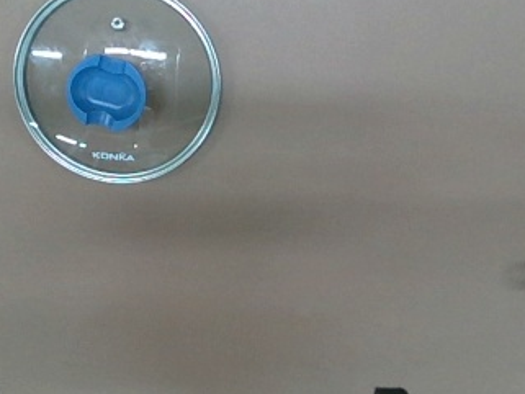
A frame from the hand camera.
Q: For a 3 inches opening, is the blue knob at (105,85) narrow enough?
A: Yes
